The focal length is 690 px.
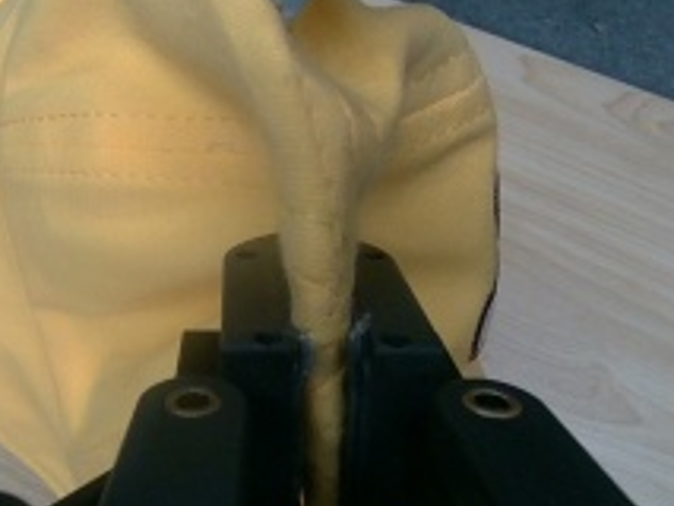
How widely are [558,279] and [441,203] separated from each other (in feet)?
0.676

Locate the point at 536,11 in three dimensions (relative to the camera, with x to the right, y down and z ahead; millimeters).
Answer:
(354, -439, 1319)

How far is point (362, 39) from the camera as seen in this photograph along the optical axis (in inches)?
5.17

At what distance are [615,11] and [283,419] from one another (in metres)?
1.435

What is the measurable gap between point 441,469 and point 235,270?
0.040 meters

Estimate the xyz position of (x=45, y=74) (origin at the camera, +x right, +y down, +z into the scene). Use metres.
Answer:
(-0.060, -0.037, 0.136)

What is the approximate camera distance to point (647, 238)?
0.361 metres

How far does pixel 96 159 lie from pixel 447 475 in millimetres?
91

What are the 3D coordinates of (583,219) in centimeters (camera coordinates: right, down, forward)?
(12.0, -1.6, 36.1)

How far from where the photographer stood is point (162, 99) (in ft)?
0.402

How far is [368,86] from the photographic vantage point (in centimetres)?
12.5

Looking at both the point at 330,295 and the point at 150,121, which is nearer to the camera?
the point at 330,295

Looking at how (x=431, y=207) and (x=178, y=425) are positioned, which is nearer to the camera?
(x=178, y=425)

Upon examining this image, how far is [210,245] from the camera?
0.417ft

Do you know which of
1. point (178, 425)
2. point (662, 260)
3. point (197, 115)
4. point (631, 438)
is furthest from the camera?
point (662, 260)

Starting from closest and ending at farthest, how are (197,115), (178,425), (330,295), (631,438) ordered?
1. (178,425)
2. (330,295)
3. (197,115)
4. (631,438)

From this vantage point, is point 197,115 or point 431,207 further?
point 431,207

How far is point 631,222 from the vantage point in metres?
0.364

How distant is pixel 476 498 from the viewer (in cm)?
6.4

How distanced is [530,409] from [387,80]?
0.071 metres

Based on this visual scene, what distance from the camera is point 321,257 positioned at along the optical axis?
0.288 ft

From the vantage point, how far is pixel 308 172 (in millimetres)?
87
